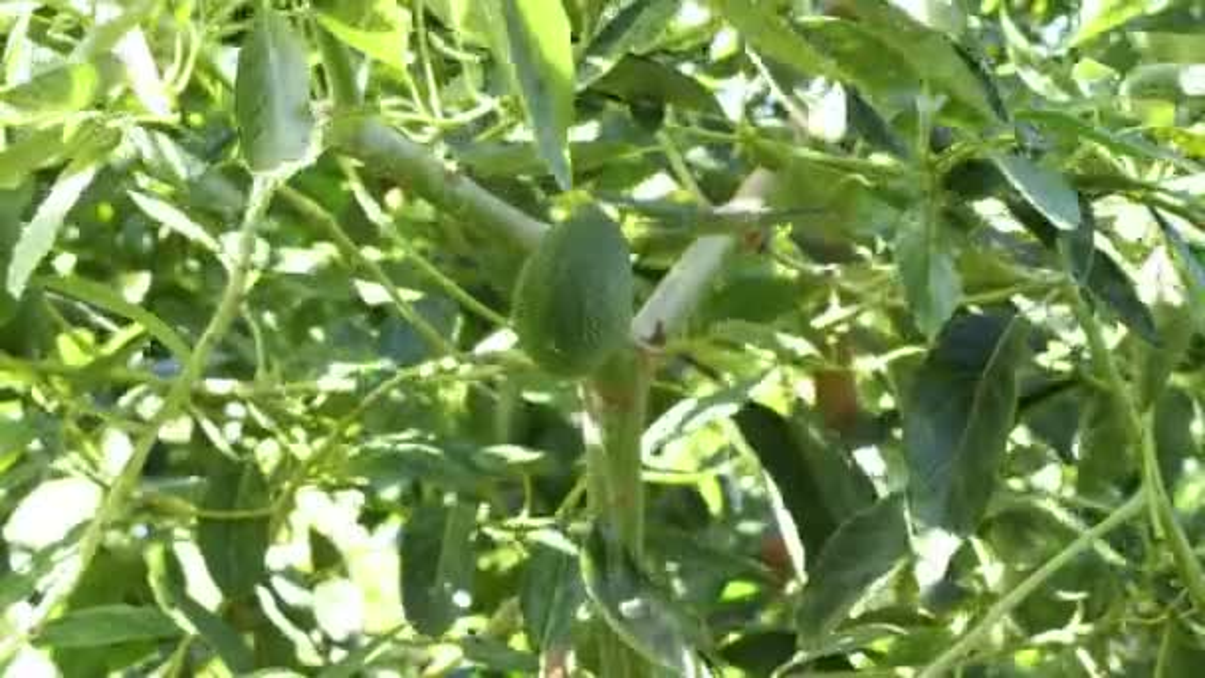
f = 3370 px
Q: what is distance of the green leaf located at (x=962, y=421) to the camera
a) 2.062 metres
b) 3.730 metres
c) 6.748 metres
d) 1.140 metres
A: a)
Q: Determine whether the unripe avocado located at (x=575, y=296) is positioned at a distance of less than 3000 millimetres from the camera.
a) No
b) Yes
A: b)
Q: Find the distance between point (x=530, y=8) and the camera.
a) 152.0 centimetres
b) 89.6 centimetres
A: a)
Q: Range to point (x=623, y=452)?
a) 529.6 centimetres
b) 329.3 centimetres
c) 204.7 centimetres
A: c)
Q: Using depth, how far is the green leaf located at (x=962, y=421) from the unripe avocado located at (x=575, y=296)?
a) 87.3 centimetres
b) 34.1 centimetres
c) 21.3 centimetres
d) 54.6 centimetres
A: b)
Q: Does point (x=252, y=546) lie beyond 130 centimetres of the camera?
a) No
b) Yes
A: b)
